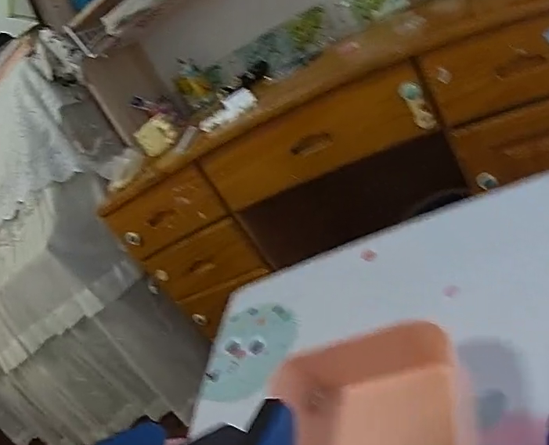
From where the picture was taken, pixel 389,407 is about 28.9 centimetres away.
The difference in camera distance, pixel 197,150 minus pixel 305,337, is 60.8 centimetres.
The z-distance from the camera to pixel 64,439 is 174.1 centimetres.
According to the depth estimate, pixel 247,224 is 111.3 centimetres from the camera.
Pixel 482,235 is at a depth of 37.1 centimetres.
